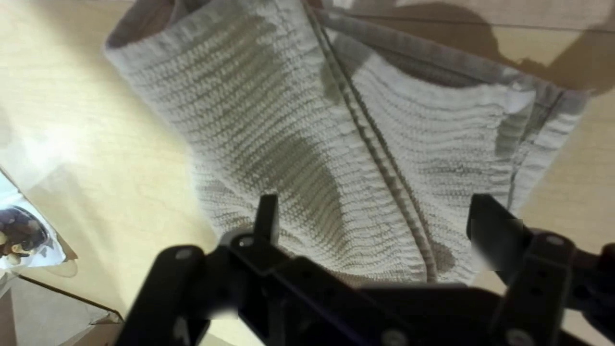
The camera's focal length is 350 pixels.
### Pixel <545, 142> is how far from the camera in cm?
15.9 cm

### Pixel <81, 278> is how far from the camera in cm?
41.4 cm

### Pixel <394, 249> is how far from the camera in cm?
20.9 cm

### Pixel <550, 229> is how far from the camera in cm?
19.0 cm

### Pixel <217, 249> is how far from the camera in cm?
12.1 cm

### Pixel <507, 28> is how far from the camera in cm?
15.1 cm

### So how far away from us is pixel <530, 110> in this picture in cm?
15.2 cm

